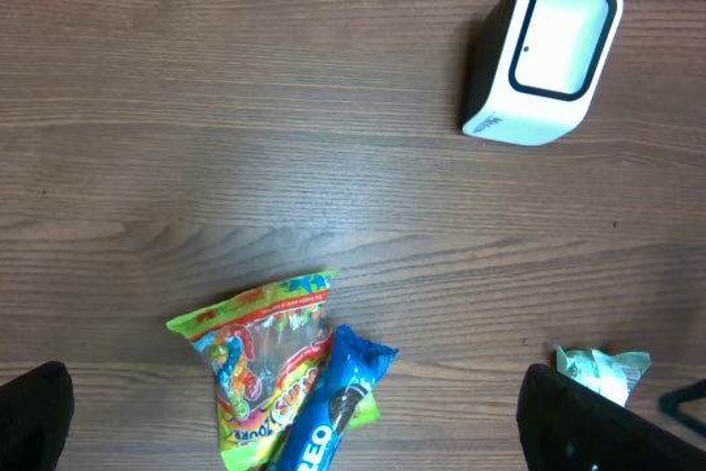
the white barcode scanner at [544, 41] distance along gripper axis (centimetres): 30
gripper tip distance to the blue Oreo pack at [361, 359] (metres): 0.26
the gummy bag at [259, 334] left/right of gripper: left
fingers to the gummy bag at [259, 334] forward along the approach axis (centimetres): 19
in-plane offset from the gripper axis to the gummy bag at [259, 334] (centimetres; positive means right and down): -2, 14
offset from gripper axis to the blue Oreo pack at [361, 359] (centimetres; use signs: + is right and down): 6, 17
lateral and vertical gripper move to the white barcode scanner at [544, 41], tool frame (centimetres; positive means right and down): 21, -6
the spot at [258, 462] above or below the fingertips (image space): below
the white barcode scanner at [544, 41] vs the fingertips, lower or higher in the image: higher
